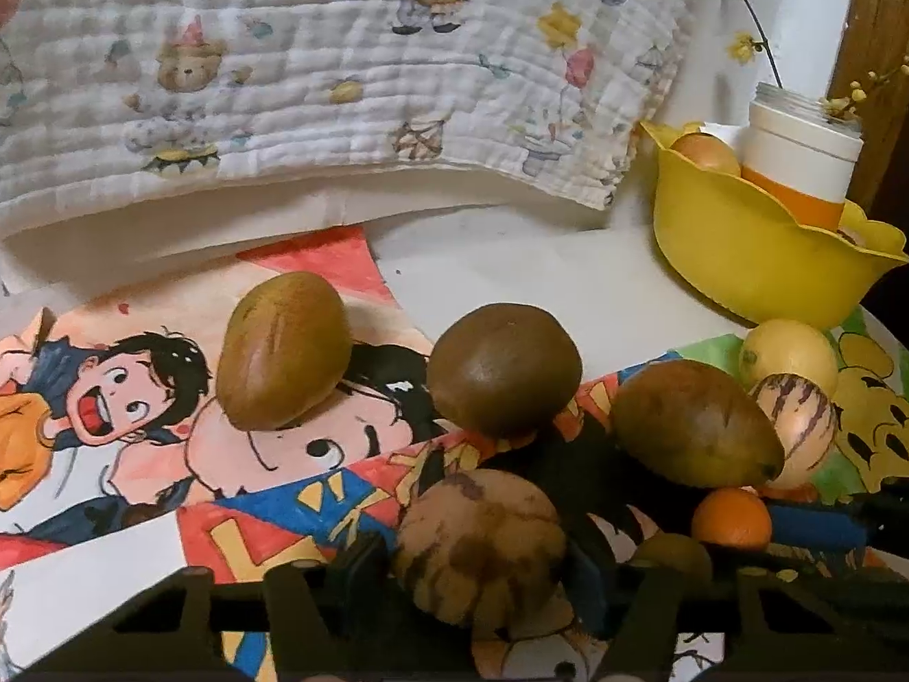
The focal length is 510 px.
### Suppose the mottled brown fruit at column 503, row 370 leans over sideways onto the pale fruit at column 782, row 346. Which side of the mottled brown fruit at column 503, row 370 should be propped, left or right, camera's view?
right

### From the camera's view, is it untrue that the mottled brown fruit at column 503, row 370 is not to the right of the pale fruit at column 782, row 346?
no

